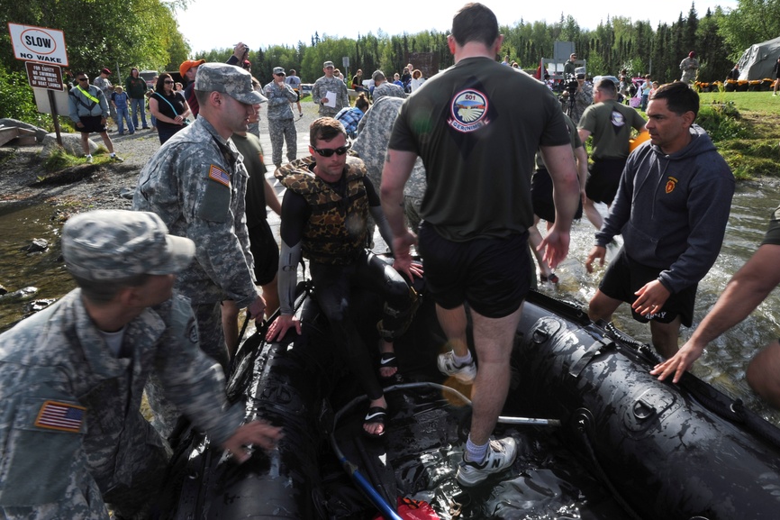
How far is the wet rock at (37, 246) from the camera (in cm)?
749.6
